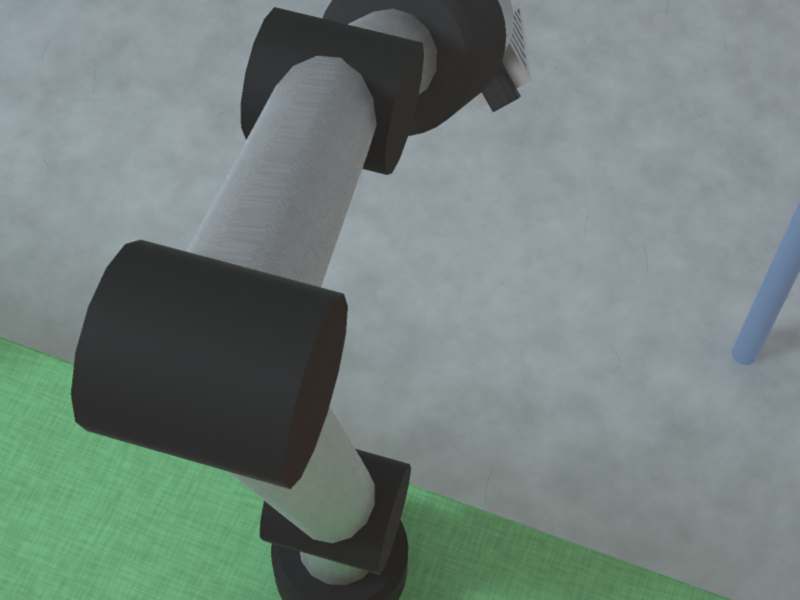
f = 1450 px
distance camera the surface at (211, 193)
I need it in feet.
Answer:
approximately 5.5 feet
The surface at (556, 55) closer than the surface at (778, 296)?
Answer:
no
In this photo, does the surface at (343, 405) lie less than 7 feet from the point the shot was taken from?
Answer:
yes
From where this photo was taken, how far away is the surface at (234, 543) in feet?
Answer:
approximately 2.5 feet
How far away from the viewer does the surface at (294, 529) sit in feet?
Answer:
approximately 2.1 feet
